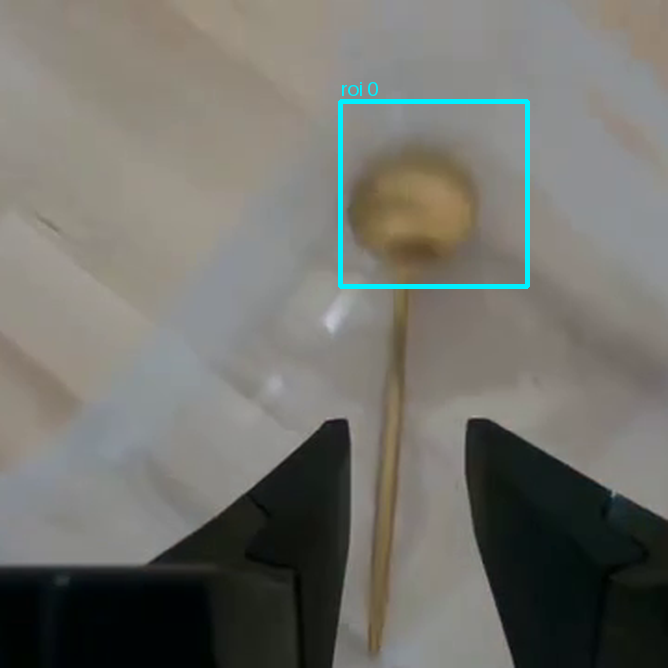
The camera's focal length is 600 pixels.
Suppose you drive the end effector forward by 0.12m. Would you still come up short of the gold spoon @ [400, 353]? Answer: no
